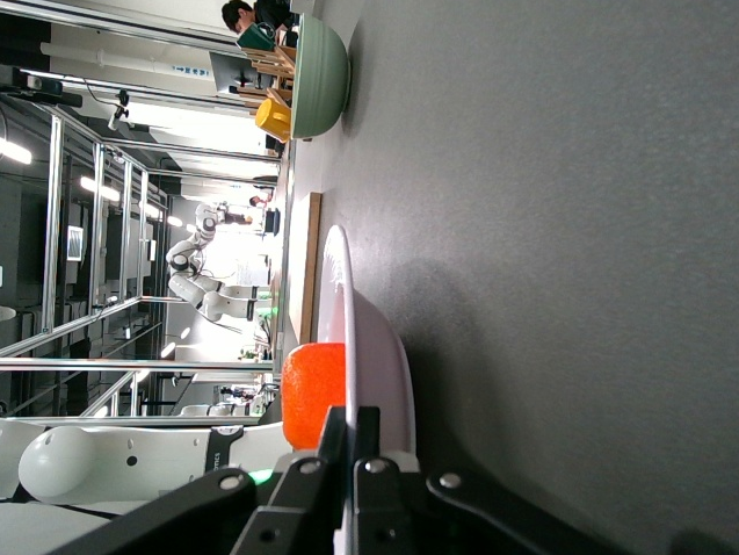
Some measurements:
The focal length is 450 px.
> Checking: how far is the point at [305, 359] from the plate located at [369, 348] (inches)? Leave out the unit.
2.4
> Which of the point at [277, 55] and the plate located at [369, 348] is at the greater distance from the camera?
point at [277, 55]
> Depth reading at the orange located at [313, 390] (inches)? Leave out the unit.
8.7
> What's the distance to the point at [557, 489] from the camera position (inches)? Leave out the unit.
4.5
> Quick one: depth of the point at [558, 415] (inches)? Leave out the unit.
4.6
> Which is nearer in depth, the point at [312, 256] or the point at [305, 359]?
point at [305, 359]
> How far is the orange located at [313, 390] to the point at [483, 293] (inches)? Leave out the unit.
4.1
